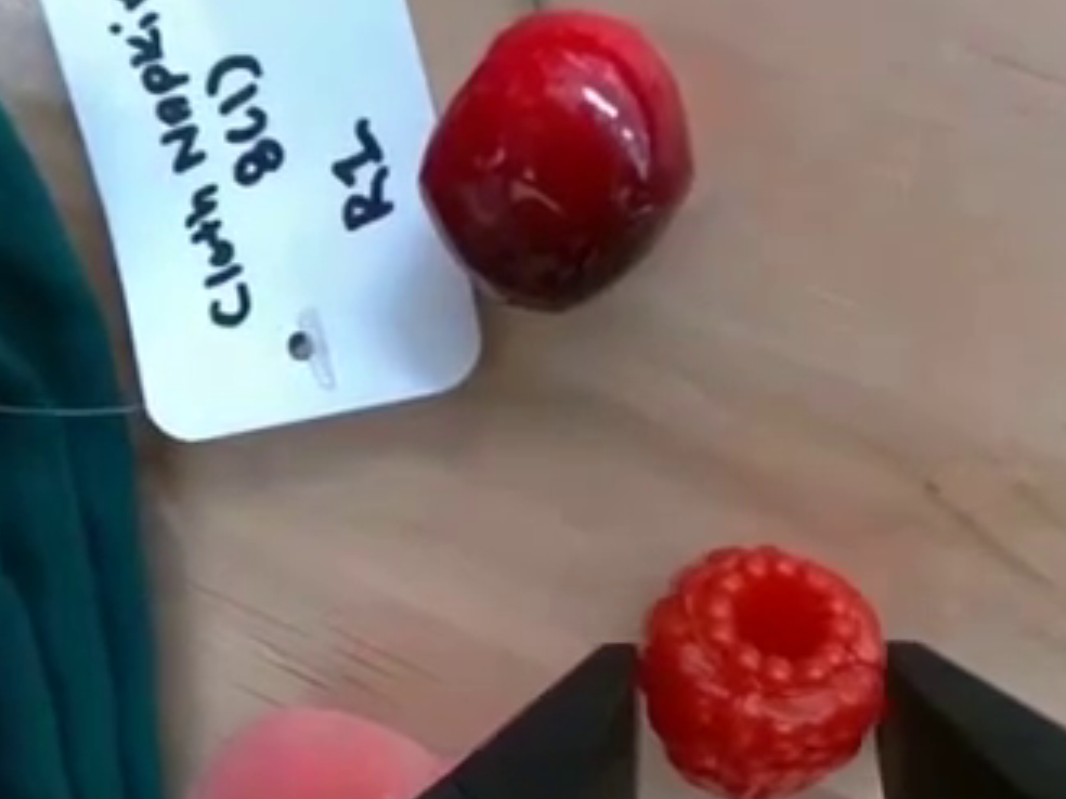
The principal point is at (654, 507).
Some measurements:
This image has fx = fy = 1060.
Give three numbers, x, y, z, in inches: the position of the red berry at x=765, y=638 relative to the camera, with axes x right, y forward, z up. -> [0.3, 3.9, -0.5]
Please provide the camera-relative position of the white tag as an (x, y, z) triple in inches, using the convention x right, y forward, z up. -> [-1.5, 4.2, 0.7]
